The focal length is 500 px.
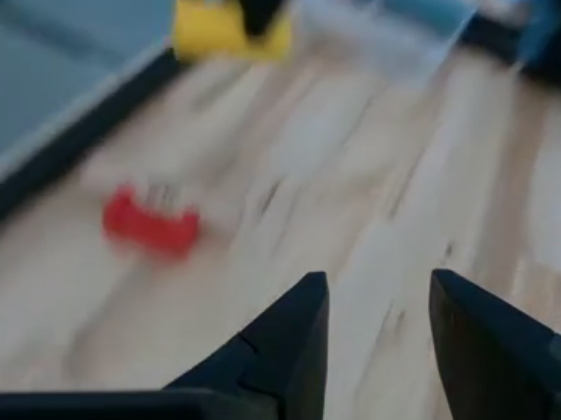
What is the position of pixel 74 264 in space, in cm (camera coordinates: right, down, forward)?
(-13.9, 3.8, 35.8)

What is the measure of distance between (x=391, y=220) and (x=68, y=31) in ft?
6.029

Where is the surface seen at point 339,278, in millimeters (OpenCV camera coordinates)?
(45, 52, 378)

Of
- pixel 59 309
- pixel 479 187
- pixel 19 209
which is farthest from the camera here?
pixel 479 187

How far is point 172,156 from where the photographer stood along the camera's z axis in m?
0.432

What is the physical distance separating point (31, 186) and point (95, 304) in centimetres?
10.8

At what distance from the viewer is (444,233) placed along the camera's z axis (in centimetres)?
41.8

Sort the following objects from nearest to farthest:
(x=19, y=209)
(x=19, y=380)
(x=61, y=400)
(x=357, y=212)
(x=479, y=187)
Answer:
(x=61, y=400) < (x=19, y=380) < (x=19, y=209) < (x=357, y=212) < (x=479, y=187)

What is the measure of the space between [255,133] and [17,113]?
1.412 metres

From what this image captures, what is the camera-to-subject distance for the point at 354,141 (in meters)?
0.474

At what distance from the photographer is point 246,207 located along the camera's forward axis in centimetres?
40.8

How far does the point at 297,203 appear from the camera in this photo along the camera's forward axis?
1.373ft

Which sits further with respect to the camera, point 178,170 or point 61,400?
point 178,170

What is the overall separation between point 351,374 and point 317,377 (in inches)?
10.36

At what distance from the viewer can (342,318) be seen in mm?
358

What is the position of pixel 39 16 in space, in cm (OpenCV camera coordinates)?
(-88.5, -71.8, 193.7)

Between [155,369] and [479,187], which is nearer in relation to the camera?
[155,369]

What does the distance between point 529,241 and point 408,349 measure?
16.8 cm

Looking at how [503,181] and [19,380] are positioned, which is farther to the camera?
[503,181]

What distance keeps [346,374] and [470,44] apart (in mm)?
472

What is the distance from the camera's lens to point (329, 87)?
52.0 centimetres

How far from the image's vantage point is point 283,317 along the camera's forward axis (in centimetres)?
8.2

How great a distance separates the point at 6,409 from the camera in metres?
0.038
